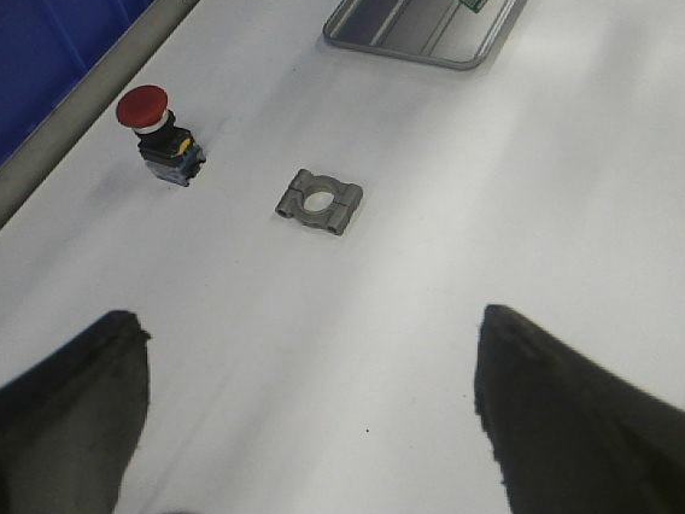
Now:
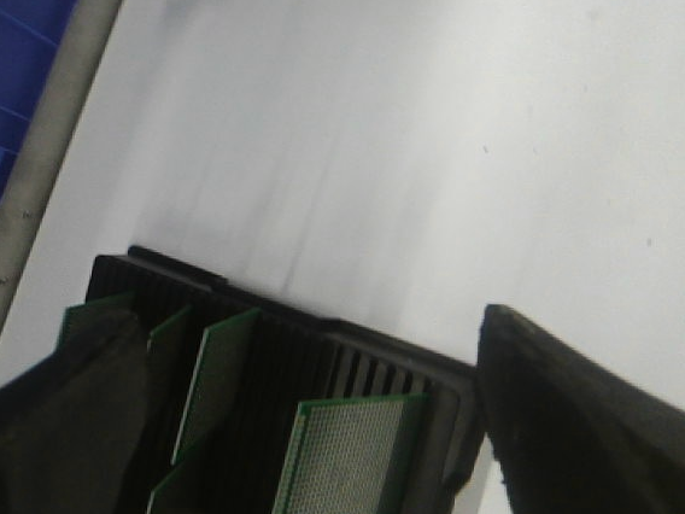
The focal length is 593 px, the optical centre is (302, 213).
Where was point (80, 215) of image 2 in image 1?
out of view
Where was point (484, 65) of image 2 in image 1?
[379, 340]
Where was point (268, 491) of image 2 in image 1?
out of view
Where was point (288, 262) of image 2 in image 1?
[141, 492]
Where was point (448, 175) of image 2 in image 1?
[326, 440]
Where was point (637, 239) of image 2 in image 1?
out of view
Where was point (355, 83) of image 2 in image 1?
[260, 318]
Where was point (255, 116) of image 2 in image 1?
[154, 319]
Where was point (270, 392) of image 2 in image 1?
out of view
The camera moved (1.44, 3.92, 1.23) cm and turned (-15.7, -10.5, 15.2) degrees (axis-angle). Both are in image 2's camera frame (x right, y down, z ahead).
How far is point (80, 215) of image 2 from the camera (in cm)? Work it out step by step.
In image 1: out of view, so can't triangulate
Depth by eye: about 46.3 cm
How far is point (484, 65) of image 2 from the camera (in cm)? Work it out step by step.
In image 1: (379, 340)
Lens distortion: small
With the camera's turn undone = (379, 340) rotated by (15.7, 10.5, -15.2) degrees = (501, 139)
Disparity in y = 139 - 65 = 74 px
Pixels from centre = 139 - 213 = -74 px
Depth = (focal length * move down - pixels from centre * move ahead) / disparity = (593 * 3.92 - (-74) * 1.23) / 74 = (2324.56 - (-91.02)) / 74 = 2415.58 / 74 = 32.6 cm
